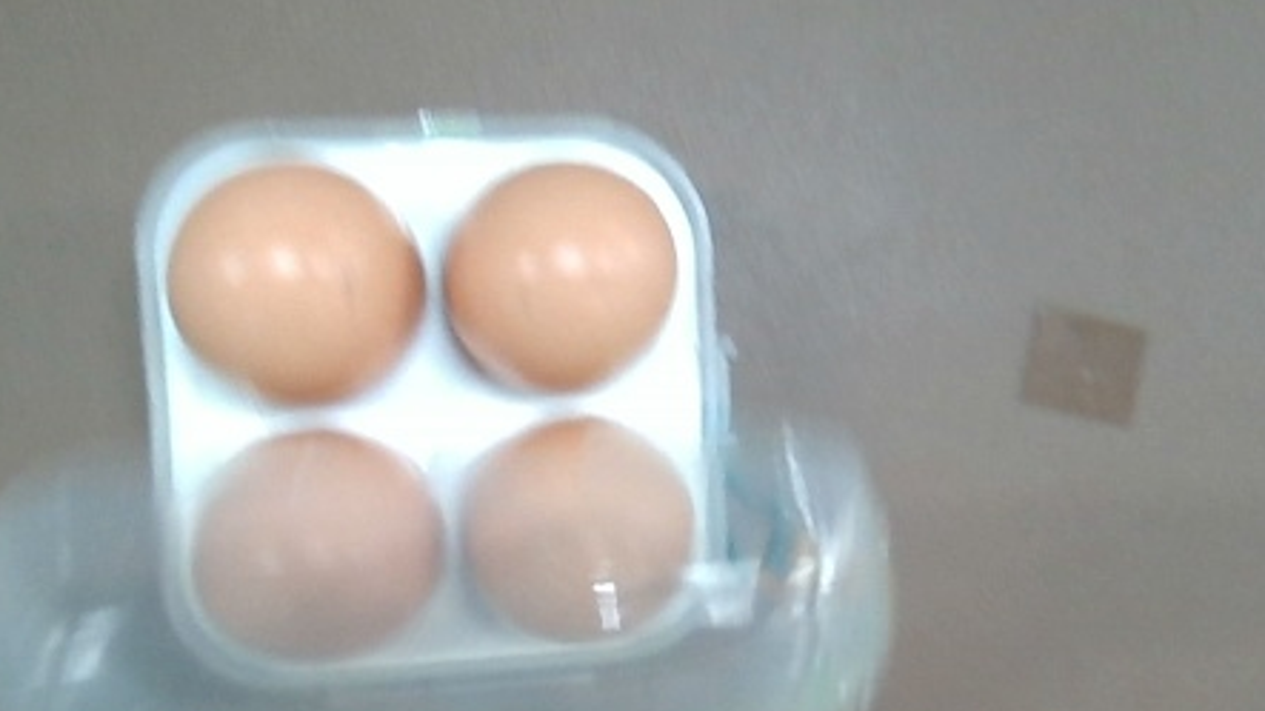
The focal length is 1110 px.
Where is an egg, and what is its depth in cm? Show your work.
Location: (561, 266)
Edge pixels: (446, 276), (675, 276)
Size in the image = 675 - 446 = 229 px
Physical size ≈ 3.9 cm
Depth = focal length * physical size / size in the image = 1110 * 3.9 / 229 = 18.9 cm
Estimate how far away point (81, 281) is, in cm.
22.0
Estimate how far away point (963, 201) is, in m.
0.25
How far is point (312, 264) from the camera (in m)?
0.18
